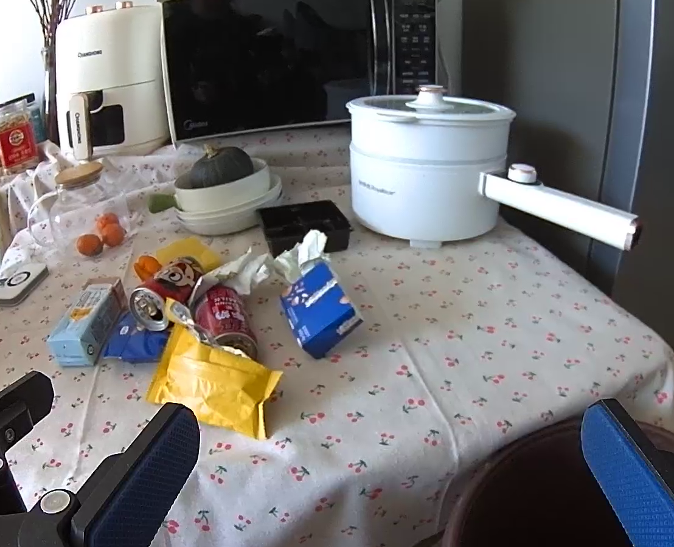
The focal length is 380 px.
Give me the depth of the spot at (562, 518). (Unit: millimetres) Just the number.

366

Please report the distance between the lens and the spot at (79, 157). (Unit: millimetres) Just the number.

667

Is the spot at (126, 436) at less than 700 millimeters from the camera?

yep

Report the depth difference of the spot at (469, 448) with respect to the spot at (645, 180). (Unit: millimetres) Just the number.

-198

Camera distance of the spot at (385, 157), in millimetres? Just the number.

544

